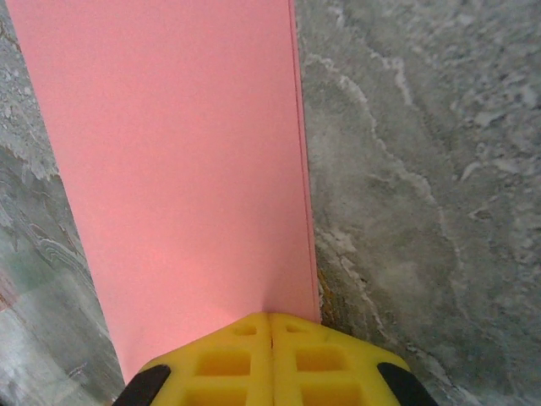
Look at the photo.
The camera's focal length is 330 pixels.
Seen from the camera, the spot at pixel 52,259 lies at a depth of 15.9 centimetres.
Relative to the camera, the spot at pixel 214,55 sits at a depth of 7.2 centimetres.
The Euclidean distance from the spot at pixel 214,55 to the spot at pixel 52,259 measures 14.1 centimetres.
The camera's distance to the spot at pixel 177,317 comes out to 11.4 centimetres.
